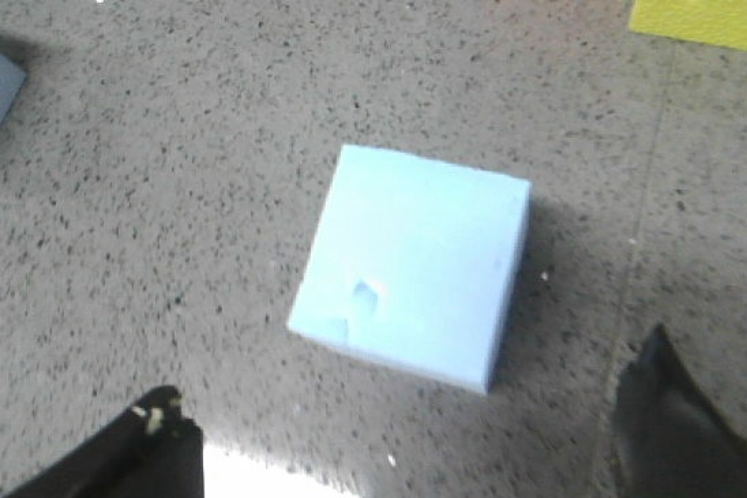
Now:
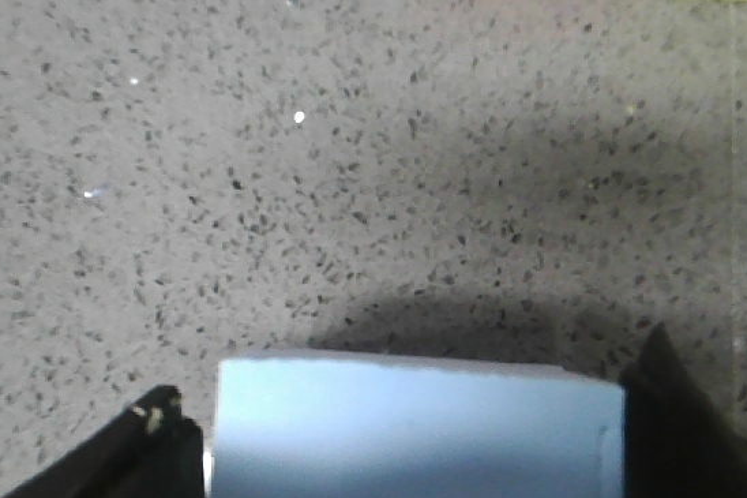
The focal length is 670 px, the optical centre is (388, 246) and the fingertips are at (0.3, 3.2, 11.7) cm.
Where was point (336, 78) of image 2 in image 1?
[426, 52]
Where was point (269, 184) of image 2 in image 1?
[375, 107]
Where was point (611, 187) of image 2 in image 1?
[579, 138]
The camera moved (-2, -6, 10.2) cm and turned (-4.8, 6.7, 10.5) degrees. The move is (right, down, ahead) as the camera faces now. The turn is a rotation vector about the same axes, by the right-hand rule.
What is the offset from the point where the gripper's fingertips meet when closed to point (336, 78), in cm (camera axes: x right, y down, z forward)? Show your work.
Match in image 1: (426, 52)
Lens distortion: small
With the camera's turn undone = (426, 52) rotated by (4.8, -6.7, -10.5) degrees = (305, -8)
Parallax in y = -8 − 78 = -86 px
Pixels from centre = -8 − 246 = -254 px
Depth = (focal length × move down − pixels from centre × move ahead) / parallax = (670 × (-6) − (-254) × 10.2) / (-86) = (-4020 − (-2590.8)) / (-86) = -1429.2 / (-86) = 16.6 cm
Right of the camera = (x − centre x) × depth / focal length = (336 − 388) × 16.6 / 670 = -1.3 cm
Down from the camera = (y − centre y) × depth / focal length = (78 − 246) × 16.6 / 670 = -4.2 cm
From the fingertips = (right, down, depth) − fingertips = (-1.3, -4.2, 16.6) − (0.3, 3.2, 11.7) = (-1.6, -7.4, 4.9) cm
Between the fingers? no
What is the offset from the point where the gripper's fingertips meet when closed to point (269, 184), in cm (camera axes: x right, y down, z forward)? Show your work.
Match in image 1: (375, 107)
Lens distortion: small
With the camera's turn undone = (375, 107) rotated by (4.8, -6.7, -10.5) degrees = (264, 58)
Parallax in y = 58 − 184 = -126 px
Pixels from centre = 58 − 246 = -188 px
Depth = (focal length × move down − pixels from centre × move ahead) / parallax = (670 × (-6) − (-188) × 10.2) / (-126) = (-4020 − (-1917.6)) / (-126) = -2102.4 / (-126) = 16.7 cm
Right of the camera = (x − centre x) × depth / focal length = (269 − 388) × 16.7 / 670 = -3.0 cm
Down from the camera = (y − centre y) × depth / focal length = (184 − 246) × 16.7 / 670 = -1.5 cm
From the fingertips = (right, down, depth) − fingertips = (-3.0, -1.5, 16.7) − (0.3, 3.2, 11.7) = (-3.3, -4.7, 5.0) cm
Between the fingers? no
